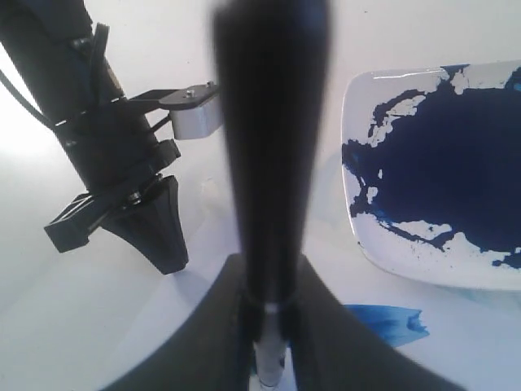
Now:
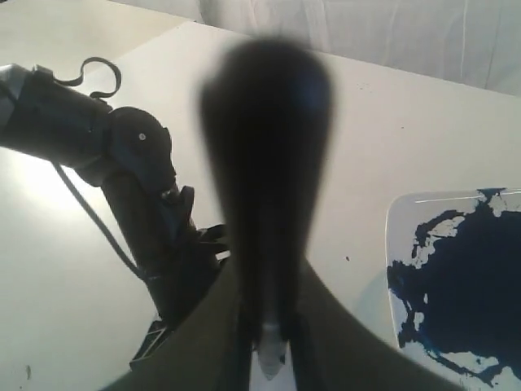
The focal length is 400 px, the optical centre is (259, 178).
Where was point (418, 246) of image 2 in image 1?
[375, 125]
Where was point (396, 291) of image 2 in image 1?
[349, 167]
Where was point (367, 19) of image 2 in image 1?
out of view
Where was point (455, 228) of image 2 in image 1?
[415, 107]
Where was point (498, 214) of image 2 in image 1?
[460, 92]
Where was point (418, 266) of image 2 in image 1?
[374, 145]
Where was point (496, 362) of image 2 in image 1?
[449, 229]
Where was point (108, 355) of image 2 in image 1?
[40, 248]
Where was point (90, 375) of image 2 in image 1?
[20, 268]
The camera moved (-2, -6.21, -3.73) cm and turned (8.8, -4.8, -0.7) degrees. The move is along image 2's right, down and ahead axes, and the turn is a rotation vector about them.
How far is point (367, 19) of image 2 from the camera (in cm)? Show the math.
In image 1: out of view, so can't triangulate
Estimated depth ≈ 85.0 cm
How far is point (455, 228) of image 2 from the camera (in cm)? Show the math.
In image 1: (415, 107)
Lens distortion: small
Without the rotation = (415, 107) rotated by (-8.8, 4.8, 0.7) degrees = (453, 170)
Parallax in y = 170 − 228 = -58 px
Pixels from centre = 170 − 178 = -8 px
Depth = (focal length × move down − pixels from centre × move ahead) ÷ parallax = (400 × (-6.21) − (-8) × (-3.73)) ÷ (-58) = (-2484 − 29.84) ÷ (-58) = -2513.84 ÷ (-58) = 43.3 cm
